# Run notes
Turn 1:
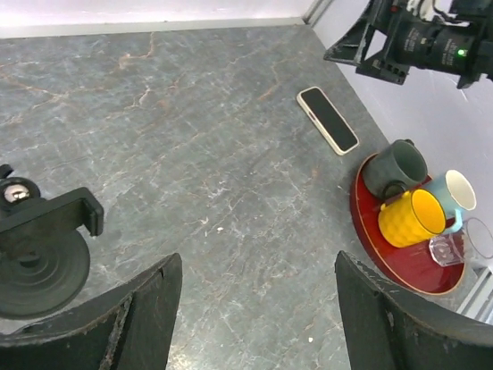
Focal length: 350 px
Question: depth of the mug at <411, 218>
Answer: ~59 cm

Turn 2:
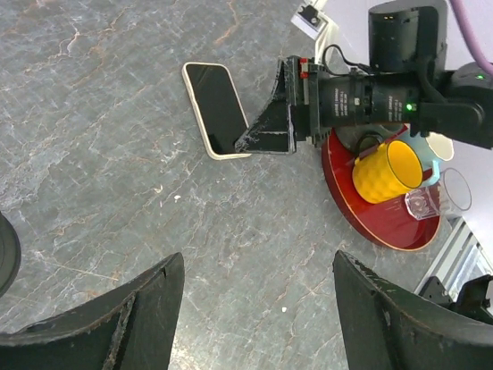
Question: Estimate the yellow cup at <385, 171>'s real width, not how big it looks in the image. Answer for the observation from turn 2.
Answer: ~11 cm

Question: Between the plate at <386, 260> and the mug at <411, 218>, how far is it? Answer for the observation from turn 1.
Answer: ~9 cm

